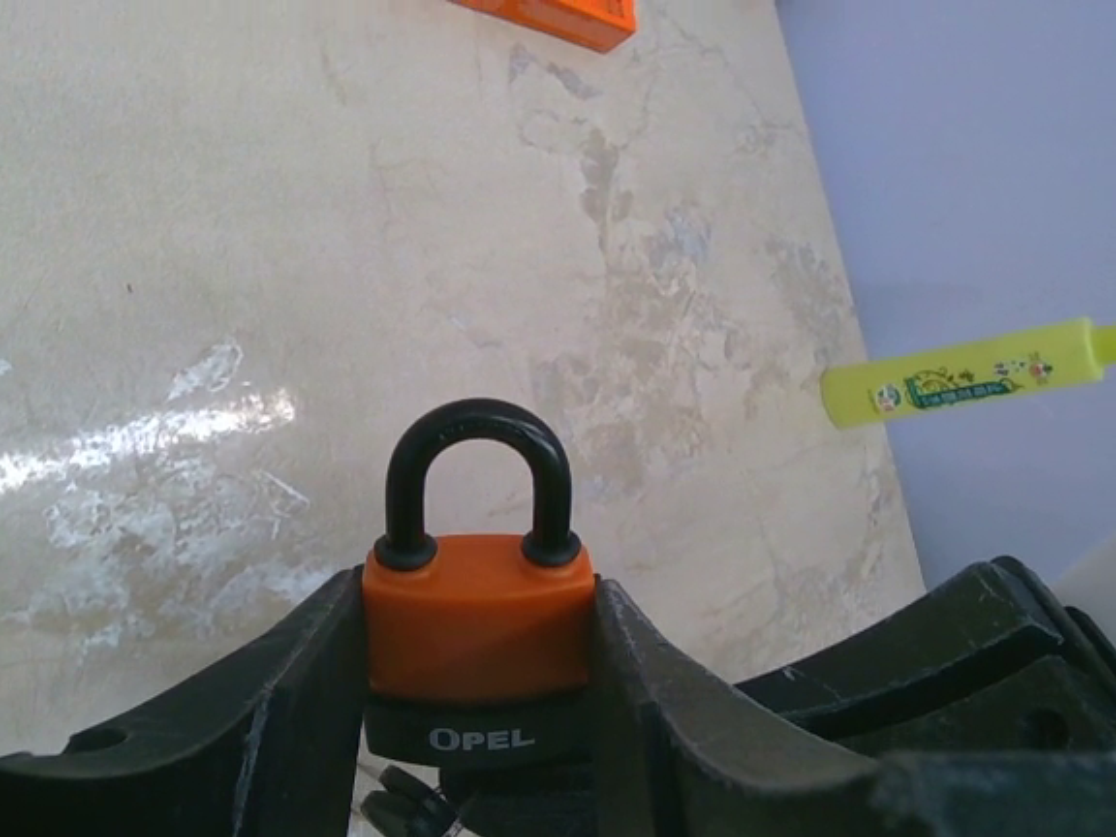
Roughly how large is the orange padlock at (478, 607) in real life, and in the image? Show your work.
Real span ≈ 6.8 cm
Edge pixels: (478, 400), (478, 766)
Span in the image = 766 − 400 = 366 px
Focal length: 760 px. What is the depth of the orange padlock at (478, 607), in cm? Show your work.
Depth = focal length × real span ÷ span in the image = 760 × 6.8 ÷ 366 = 14.1 cm
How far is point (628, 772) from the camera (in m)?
0.10
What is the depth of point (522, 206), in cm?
38.5
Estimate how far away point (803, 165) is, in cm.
60.0
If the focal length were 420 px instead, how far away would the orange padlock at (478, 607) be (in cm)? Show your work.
Depth = focal length × real span ÷ span in the image = 420 × 6.8 ÷ 366 = 7.8 cm
